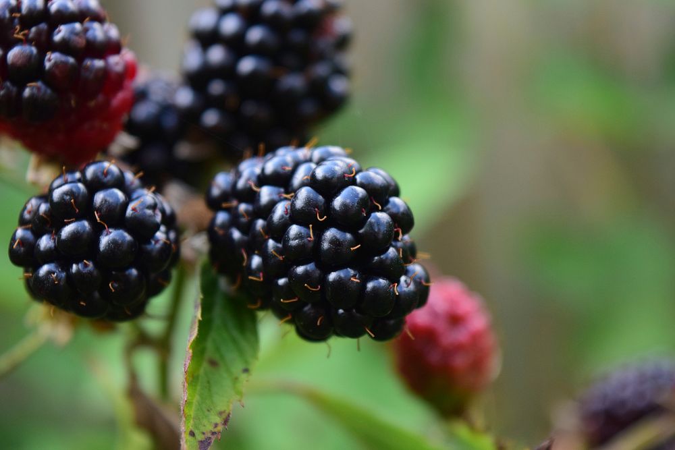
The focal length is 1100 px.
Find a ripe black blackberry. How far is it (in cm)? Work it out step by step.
Position in the image: (318, 242)
Opposite edges: (217, 177), (421, 305)
Size in pixels = √((421 − 217)² + (305 − 177)²) = 241 px
Real size ≈ 2.2 cm
Distance from the camera = focal length × real size / size in pixels = 1100 × 2.2 / 241 = 10.0 cm
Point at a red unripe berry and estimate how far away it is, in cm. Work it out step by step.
Position in the image: (448, 347)
Opposite edges: (441, 413), (453, 278)
Size in pixels = √((453 − 441)² + (413 − 278)²) = 136 px
Real size ≈ 1.7 cm
Distance from the camera = focal length × real size / size in pixels = 1100 × 1.7 / 136 = 13.8 cm
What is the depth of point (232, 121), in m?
0.124
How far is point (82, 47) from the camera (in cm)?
10.5
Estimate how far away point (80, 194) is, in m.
0.100
